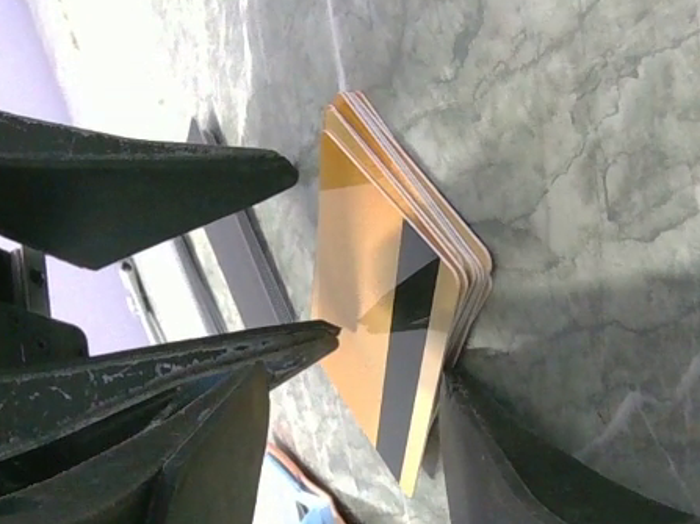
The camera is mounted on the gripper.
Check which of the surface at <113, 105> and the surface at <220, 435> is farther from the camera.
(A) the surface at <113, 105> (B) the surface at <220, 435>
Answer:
(A) the surface at <113, 105>
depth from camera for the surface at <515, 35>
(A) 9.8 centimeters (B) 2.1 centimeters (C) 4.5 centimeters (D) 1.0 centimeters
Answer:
(A) 9.8 centimeters
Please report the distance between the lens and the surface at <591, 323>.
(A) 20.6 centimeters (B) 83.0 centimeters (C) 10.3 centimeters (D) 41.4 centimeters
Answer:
(C) 10.3 centimeters
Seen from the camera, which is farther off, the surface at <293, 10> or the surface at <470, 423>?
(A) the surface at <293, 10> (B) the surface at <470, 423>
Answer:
(A) the surface at <293, 10>
